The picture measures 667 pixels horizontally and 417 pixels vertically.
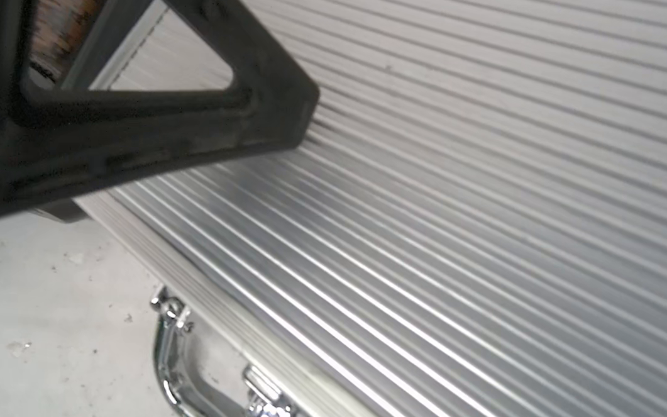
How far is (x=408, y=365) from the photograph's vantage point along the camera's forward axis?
0.291ft

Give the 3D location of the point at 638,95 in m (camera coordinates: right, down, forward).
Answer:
(0.066, -0.023, 0.102)

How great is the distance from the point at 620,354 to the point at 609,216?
2.5 centimetres

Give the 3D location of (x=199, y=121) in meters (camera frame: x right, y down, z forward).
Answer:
(-0.029, -0.017, 0.089)

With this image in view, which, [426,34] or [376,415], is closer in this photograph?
[376,415]

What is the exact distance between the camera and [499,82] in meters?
0.11

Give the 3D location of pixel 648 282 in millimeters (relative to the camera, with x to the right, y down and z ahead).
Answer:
(58, 13, 86)

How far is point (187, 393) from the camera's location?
155 millimetres

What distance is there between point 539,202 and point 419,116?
0.111 feet

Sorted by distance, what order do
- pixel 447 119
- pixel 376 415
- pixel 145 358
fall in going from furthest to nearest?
pixel 145 358, pixel 447 119, pixel 376 415

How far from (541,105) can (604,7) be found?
29mm

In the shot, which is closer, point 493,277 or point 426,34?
point 493,277

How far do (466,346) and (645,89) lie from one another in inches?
2.60

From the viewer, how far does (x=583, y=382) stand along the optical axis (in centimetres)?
8.2

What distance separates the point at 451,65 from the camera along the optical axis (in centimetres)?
11.5

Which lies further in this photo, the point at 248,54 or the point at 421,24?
the point at 421,24

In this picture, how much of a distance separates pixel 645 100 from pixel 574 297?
0.04 meters

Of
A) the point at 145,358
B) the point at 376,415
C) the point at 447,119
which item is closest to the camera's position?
the point at 376,415

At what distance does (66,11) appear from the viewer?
177mm

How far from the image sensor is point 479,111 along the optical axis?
0.11 meters

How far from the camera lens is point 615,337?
8.4 cm

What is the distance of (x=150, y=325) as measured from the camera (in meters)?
0.17

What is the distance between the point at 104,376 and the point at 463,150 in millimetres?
162
